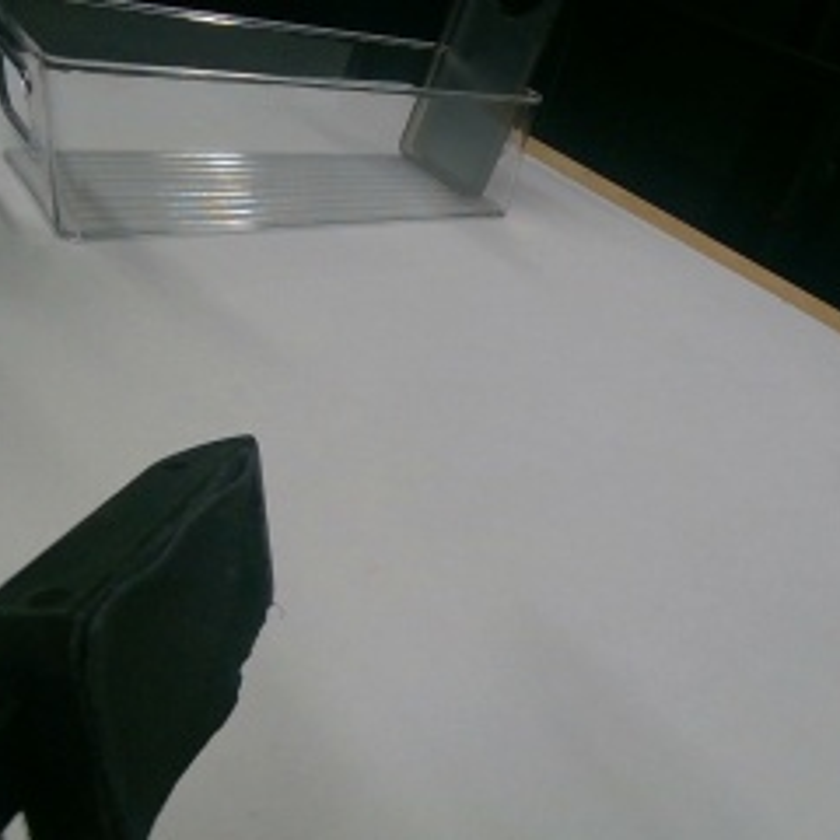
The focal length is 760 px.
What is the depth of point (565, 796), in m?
0.180
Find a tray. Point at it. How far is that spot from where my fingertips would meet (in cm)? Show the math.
Where the fingertips would meet: at (586, 478), depth ≈ 11.2 cm
Tray: at (239, 141), depth ≈ 34.5 cm
Ahead = object depth - fingertip depth = 34.5 - 11.2 = 23.3 cm
Right of the fingertips ≈ -13.9 cm
Down from the fingertips ≈ -13.6 cm
Distance = sqrt(ahead^2 + right^2 + down^2) = sqrt(23.3^2 + (-13.9)^2 + (-13.6)^2) = 30.3 cm
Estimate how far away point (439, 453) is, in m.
0.270
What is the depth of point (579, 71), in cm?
157.3
